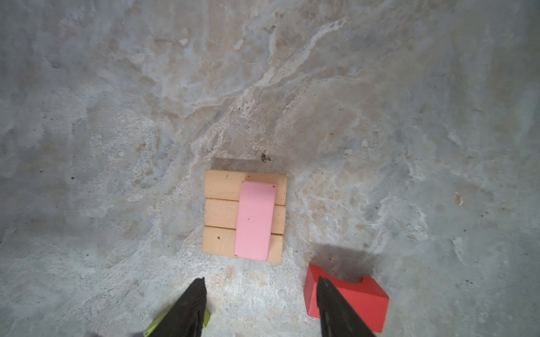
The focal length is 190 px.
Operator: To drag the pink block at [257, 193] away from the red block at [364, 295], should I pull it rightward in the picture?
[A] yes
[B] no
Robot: [B]
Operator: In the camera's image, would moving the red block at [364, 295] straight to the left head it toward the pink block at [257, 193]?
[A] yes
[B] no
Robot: [A]
